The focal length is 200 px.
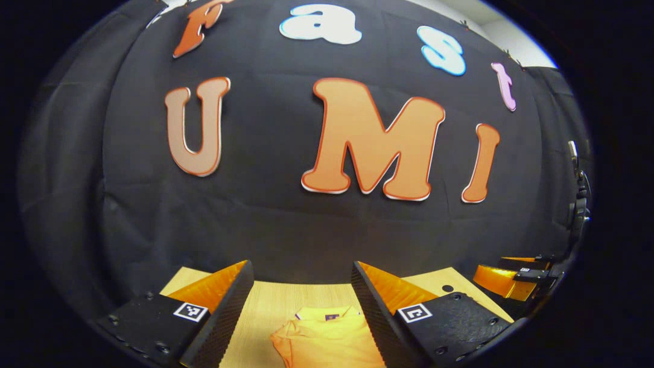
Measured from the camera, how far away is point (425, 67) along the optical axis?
1.329 feet

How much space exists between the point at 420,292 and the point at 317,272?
1.778 feet

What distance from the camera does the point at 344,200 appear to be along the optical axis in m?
0.497

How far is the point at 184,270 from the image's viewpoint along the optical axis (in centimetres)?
49.8

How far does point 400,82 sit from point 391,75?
0.101 feet

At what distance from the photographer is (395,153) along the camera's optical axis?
464mm

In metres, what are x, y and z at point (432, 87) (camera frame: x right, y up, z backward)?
(0.313, 0.308, -0.425)

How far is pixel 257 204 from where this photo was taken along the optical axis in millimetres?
485

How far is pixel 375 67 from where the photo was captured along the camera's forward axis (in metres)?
0.402

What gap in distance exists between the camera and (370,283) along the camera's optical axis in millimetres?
107

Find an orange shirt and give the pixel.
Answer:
(325, 341)

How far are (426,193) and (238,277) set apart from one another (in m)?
0.538

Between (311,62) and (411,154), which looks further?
(411,154)

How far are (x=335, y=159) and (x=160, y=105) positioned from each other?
1.905 feet

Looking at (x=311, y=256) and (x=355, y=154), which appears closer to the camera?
(x=355, y=154)

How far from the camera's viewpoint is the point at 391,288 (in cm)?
9.9

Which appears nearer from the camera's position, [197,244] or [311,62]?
[311,62]

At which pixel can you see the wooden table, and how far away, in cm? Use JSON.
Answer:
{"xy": [271, 305], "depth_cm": 45.4}

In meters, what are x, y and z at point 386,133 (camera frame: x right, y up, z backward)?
(0.150, 0.140, -0.449)
